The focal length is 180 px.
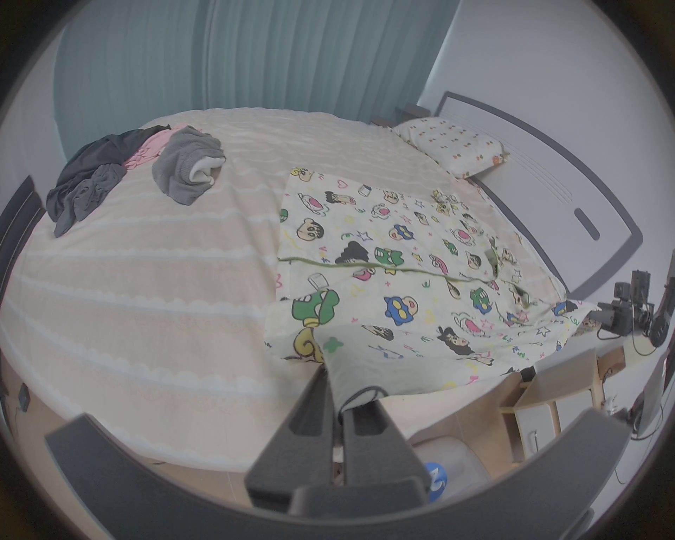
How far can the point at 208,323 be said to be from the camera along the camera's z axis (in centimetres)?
16.4

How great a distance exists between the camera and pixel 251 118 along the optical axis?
2.120ft

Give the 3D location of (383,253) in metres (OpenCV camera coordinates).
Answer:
(0.073, -0.026, 0.278)

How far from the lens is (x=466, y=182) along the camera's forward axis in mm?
729

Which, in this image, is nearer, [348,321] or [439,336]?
[348,321]

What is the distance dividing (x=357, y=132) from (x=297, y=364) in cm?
99.4

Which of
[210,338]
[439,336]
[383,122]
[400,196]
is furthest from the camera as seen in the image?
[383,122]

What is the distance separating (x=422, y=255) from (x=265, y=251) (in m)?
0.250

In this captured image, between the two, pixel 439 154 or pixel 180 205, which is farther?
pixel 439 154

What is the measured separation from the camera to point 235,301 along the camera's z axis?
0.609ft

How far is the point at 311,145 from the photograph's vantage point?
50.5 centimetres

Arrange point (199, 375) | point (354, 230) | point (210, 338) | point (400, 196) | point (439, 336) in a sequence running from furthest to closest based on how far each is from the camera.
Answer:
point (400, 196), point (354, 230), point (439, 336), point (210, 338), point (199, 375)

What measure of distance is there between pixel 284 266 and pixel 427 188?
520 mm

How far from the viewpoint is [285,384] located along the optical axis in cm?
15.0

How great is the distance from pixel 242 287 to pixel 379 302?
0.163 meters

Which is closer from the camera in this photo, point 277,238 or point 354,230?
point 277,238

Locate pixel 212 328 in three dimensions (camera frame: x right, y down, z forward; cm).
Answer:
(-12.8, 6.1, 16.2)

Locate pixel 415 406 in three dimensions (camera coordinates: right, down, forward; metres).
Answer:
(0.086, 0.149, 0.160)

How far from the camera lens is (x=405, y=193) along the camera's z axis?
17.23 inches

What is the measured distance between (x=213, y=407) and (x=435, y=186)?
0.736 m

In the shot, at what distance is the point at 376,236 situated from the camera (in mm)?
302

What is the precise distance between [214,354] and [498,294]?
434 mm

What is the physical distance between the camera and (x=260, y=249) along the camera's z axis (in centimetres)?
23.3
